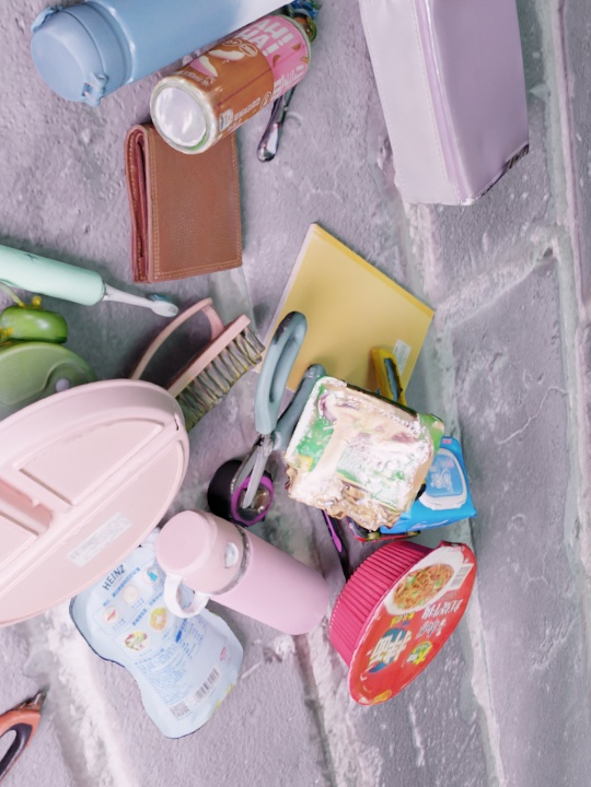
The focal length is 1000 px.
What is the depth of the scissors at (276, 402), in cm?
83.7
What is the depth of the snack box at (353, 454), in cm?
89.9
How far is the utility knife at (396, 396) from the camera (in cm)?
96.5
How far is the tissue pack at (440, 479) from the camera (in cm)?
102.4
